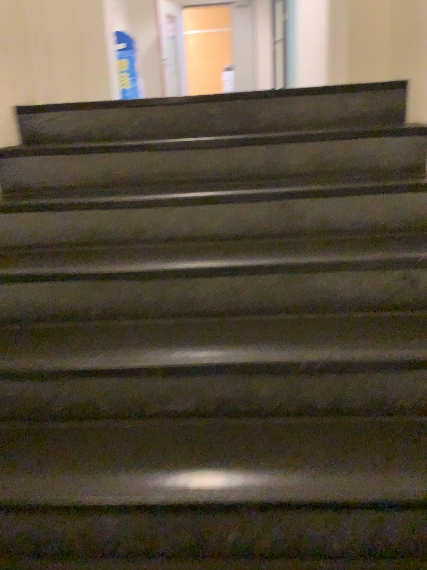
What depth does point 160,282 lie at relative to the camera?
1414 millimetres

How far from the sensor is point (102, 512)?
1.01 meters

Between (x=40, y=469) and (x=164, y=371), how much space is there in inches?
14.1

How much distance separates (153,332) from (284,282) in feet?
1.33

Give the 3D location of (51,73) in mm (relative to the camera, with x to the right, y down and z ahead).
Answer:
(-754, -958, 2211)

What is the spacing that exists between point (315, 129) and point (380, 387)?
1128mm

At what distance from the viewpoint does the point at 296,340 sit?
125 cm

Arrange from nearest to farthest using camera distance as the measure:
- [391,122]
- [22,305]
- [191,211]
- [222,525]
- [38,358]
1. [222,525]
2. [38,358]
3. [22,305]
4. [191,211]
5. [391,122]

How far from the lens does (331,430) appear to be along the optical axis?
1.15m

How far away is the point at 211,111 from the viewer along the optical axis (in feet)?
6.60

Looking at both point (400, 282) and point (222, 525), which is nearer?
point (222, 525)

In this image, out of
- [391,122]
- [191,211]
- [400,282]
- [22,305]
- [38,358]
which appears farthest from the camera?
[391,122]

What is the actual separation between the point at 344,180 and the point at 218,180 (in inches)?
18.8

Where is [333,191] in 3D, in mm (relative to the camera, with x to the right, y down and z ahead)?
(420, -303, 1643)

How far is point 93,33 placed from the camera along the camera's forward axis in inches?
91.3

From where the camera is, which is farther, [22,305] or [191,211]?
[191,211]

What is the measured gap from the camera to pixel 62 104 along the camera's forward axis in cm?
210

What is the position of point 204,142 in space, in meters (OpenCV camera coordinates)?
(-0.03, -0.52, 1.81)

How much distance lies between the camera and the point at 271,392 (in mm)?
1188

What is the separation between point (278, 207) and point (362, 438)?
793 mm

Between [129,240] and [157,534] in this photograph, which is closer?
[157,534]

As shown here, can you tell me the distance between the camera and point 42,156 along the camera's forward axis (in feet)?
6.12

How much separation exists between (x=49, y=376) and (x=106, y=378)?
15cm
